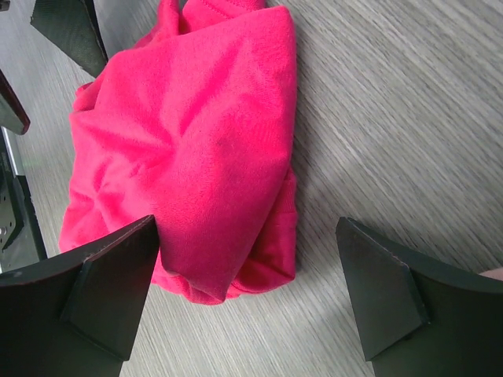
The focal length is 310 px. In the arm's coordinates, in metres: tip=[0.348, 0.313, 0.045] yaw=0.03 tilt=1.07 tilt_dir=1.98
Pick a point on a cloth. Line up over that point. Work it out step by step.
Cloth: pixel (182, 126)
Spot straight below the gripper: (246, 225)
Error right in the picture ≈ -0.050 m
Error up in the picture ≈ 0.058 m
Picture right, in the arm's axes = (cos(yaw), sin(yaw)) = (cos(0.03), sin(0.03)) = (1.000, 0.030)
Picture up, in the arm's axes = (-sin(yaw), cos(yaw)) = (-0.030, 1.000)
Move = error right · picture right + error up · picture up = -0.050 · (1.000, 0.030) + 0.058 · (-0.030, 1.000) = (-0.052, 0.057) m
Target = tip + move = (0.348, 0.313) + (-0.052, 0.057) = (0.296, 0.370) m
Length of the move = √((-0.052)² + 0.057²) = 0.077 m
Lined up to begin with (within 0.02 m)? 0.077 ≥ 0.02, so no
